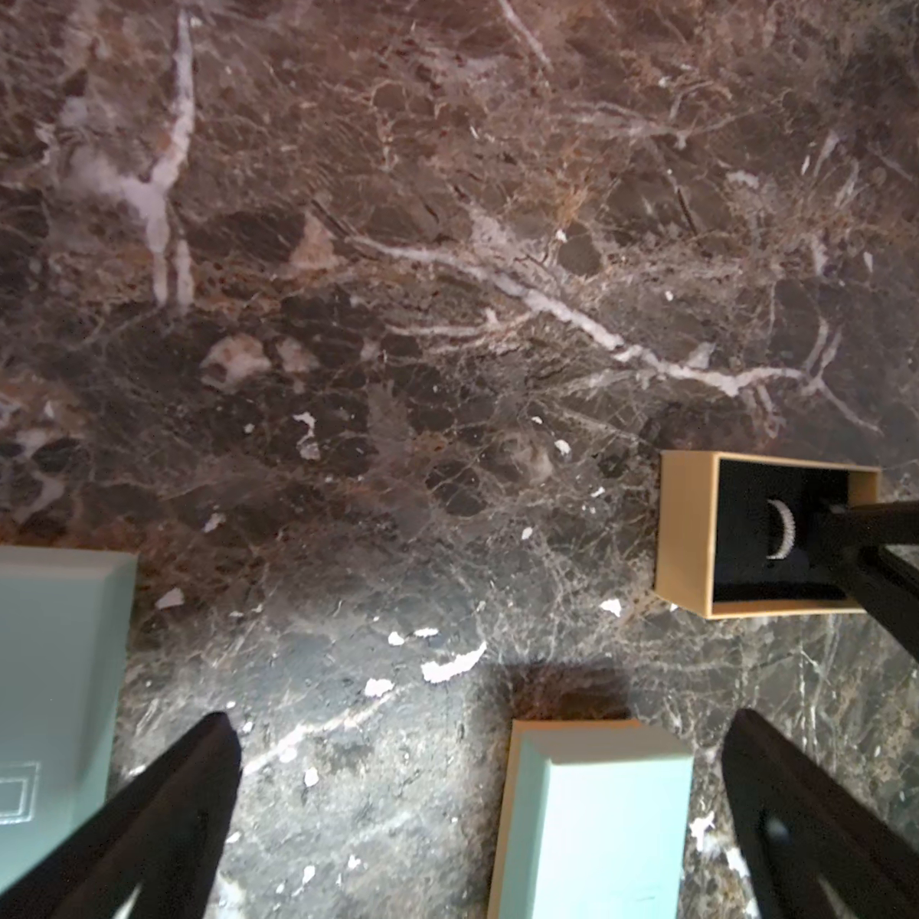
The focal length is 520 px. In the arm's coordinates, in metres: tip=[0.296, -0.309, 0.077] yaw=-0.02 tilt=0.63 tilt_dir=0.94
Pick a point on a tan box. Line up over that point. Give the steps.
Tan box: at (690, 467)
Where the gripper would land: (396, 638)
Gap right in the image ≈ 0.096 m
Gap up in the image ≈ 0.046 m
Image right, in the arm's axes = (cos(yaw), sin(yaw)) = (cos(-0.02), sin(-0.02)) = (1.000, -0.020)
Image up, in the arm's axes = (-sin(yaw), cos(yaw)) = (0.020, 1.000)
Move = gap right * image right + gap up * image up = 0.096 * (1.000, -0.020) + 0.046 * (0.020, 1.000) = (0.097, 0.044) m
Goal = tip + move = (0.296, -0.309) + (0.097, 0.044) = (0.393, -0.265) m
Distance to move = sqrt(0.097^2 + 0.044^2) = 0.107 m
Lined up before the move (within 0.02 m)? 0.107 >= 0.02, so no
